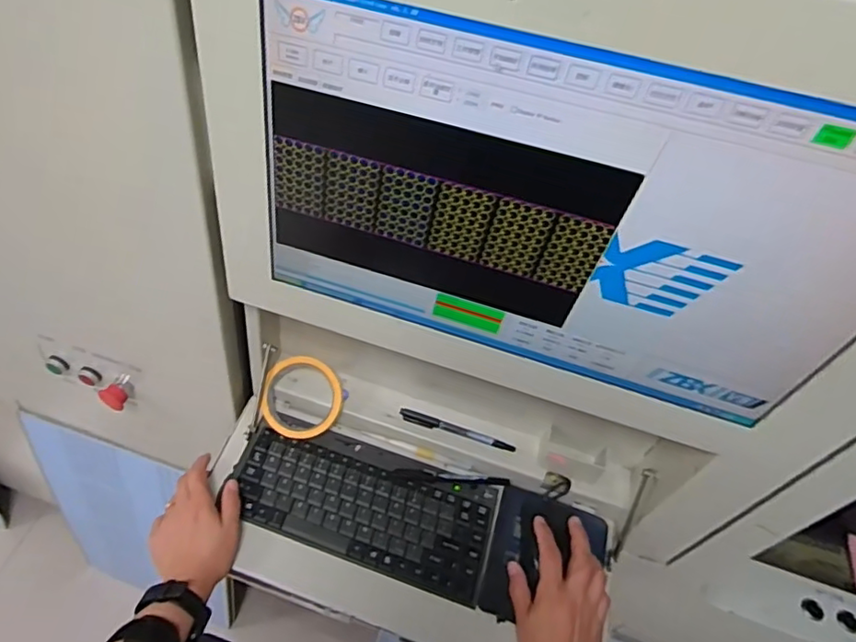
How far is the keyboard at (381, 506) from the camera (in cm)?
66.8
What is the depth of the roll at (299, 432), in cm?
70.9
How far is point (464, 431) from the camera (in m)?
0.689
